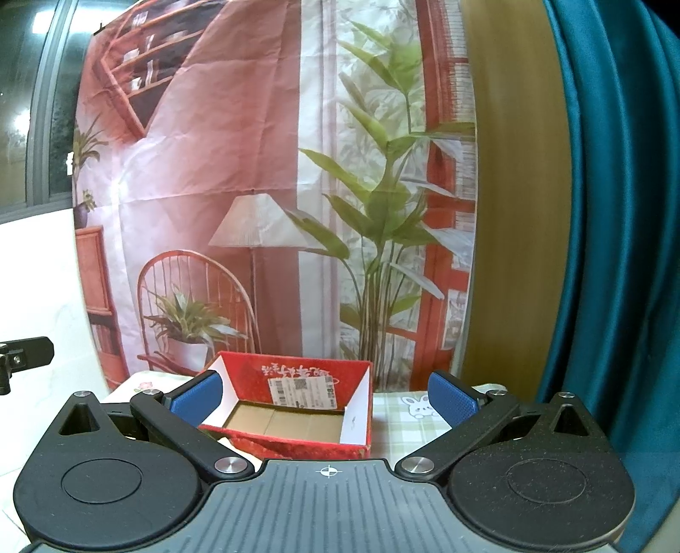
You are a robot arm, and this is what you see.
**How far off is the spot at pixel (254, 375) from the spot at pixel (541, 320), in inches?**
around 26.6 inches

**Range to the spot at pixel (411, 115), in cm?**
around 57.8 centimetres

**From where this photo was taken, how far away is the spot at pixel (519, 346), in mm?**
around 675 millimetres

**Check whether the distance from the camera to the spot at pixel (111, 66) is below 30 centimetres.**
no

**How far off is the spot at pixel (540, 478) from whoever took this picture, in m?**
around 0.044 metres

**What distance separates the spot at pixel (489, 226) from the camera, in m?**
around 0.620 metres

